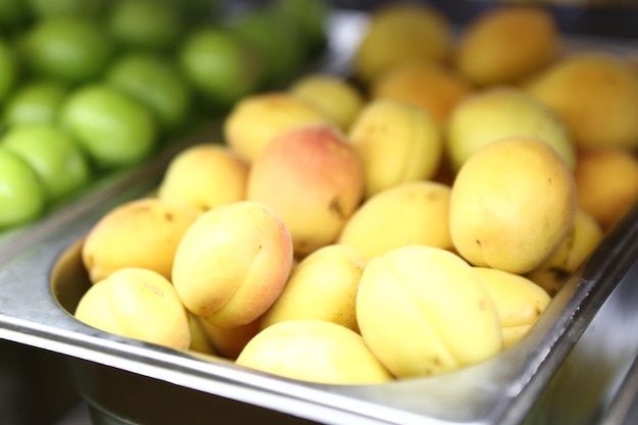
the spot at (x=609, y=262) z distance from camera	433 millimeters
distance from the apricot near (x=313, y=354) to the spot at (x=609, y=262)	117 millimeters
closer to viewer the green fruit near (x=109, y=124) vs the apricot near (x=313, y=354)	The apricot
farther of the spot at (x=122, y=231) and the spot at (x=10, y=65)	The spot at (x=10, y=65)
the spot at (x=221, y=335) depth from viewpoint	436 millimeters
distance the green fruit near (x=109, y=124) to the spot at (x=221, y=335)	154 millimeters
